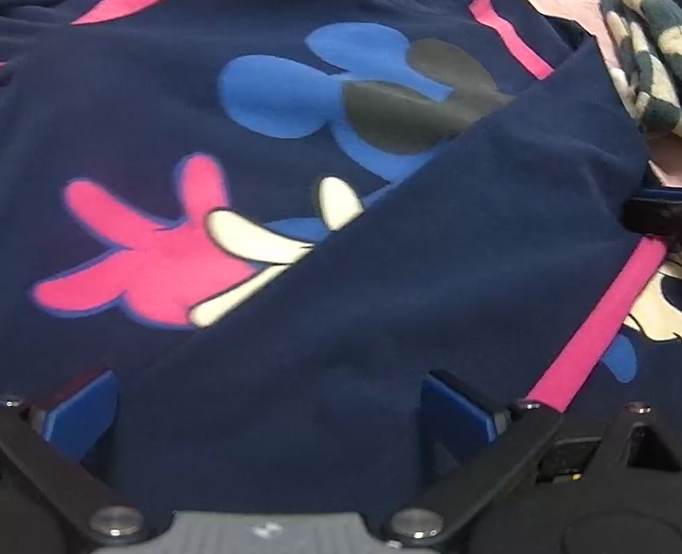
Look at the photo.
the surface at [628, 370] / the navy T-shirt at [151, 139] distance	235 mm
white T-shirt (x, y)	No white T-shirt in view
